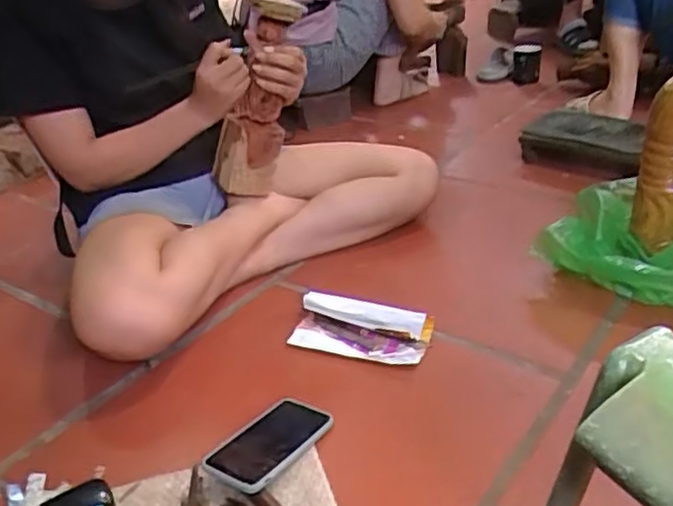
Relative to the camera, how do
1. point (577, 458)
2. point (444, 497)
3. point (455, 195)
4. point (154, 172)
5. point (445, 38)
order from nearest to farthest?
point (577, 458), point (444, 497), point (154, 172), point (455, 195), point (445, 38)

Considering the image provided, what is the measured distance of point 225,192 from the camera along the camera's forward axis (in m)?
1.112

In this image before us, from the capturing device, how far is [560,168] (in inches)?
53.40

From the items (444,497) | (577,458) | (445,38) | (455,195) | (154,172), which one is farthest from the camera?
(445,38)

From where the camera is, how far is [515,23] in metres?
2.214

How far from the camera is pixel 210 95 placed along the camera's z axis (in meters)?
1.008

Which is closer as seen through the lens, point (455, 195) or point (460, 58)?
point (455, 195)

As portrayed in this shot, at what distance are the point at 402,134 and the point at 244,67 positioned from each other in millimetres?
787

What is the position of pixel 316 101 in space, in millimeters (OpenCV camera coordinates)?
(-48, -363, 1632)

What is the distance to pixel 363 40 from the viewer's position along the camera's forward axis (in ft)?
5.196

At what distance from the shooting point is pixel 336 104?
5.460 ft

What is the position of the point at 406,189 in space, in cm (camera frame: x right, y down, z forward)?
(11.9, -10.7, 114.2)

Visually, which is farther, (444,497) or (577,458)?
(444,497)

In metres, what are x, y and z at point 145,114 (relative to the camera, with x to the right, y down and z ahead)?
(-0.303, -0.220, 1.085)

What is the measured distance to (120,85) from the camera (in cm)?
105.9

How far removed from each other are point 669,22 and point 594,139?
0.288 m

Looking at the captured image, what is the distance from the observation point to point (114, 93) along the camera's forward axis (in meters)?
1.070

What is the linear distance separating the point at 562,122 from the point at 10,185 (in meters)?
1.206

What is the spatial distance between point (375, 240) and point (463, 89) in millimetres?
802

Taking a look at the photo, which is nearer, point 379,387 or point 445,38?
point 379,387

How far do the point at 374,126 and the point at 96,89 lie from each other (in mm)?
832

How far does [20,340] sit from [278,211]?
44.8cm

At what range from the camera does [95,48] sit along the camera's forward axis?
98.9 centimetres
